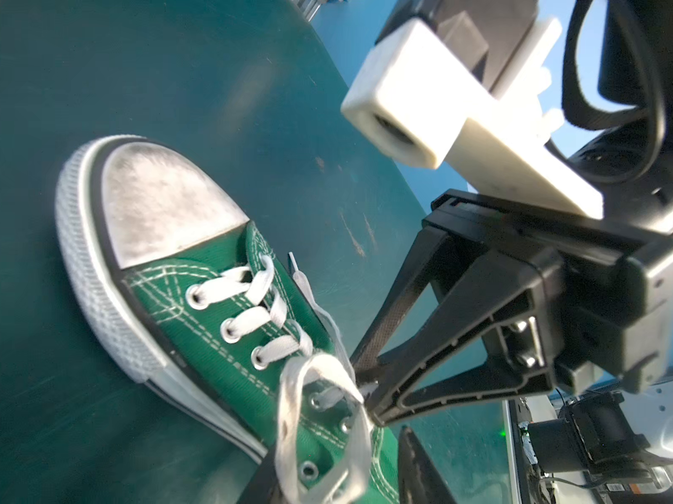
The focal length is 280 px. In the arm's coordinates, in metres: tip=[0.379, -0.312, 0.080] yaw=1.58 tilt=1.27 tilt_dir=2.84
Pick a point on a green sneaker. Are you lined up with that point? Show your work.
Green sneaker: at (215, 329)
Where the gripper would land if lowered straight down: (238, 460)
Error right in the image ≈ -0.040 m
Error up in the image ≈ 0.033 m
Image right, in the arm's axes = (cos(yaw), sin(yaw)) = (cos(1.58), sin(1.58)) = (-0.009, 1.000)
Image up, in the arm's axes = (-sin(yaw), cos(yaw)) = (-1.000, -0.009)
Move = error right × image right + error up × image up = -0.040 × (-0.009, 1.000) + 0.033 × (-1.000, -0.009) = (-0.033, -0.040) m
Goal = tip + move = (0.379, -0.312) + (-0.033, -0.040) = (0.346, -0.352) m
Length of the move = √((-0.033)² + (-0.040)²) = 0.052 m
Lined up (within 0.02 m)? 0.052 ≥ 0.02, so no
